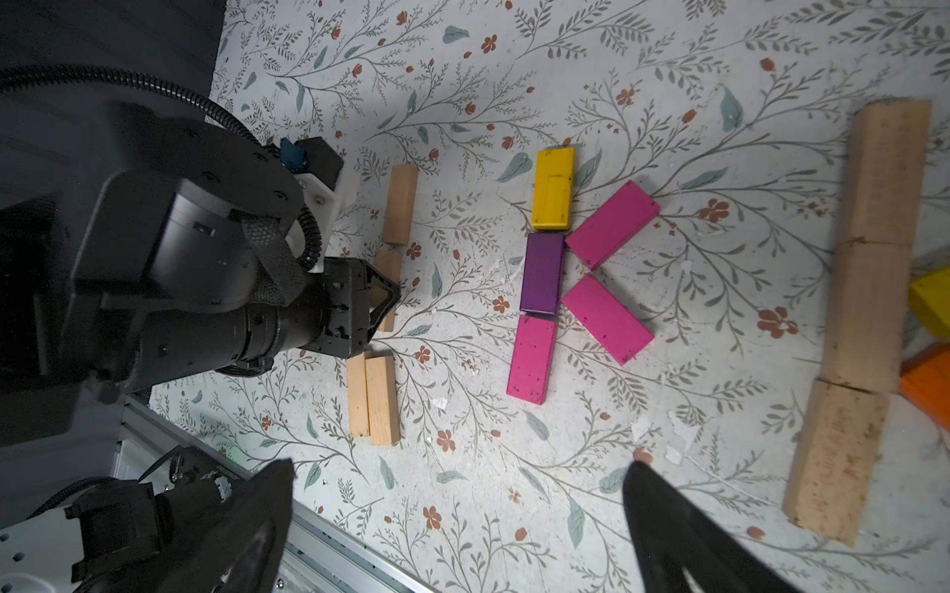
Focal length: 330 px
**Compute the distance between the fingertips and the purple block @ (546,243). Round it.**
Distance is 0.20 metres.

**quick check: the magenta block @ (631,208) left or right of the tool tip**
Right, I think.

**In the approach direction, what's the distance between the fingertips and the yellow block @ (555,161)? Round it.**
Looks like 0.22 metres.

**How deep is the magenta block @ (631,208) relative to the fingertips, in the gripper's pointing direction? Round it.**
About 0.18 metres.

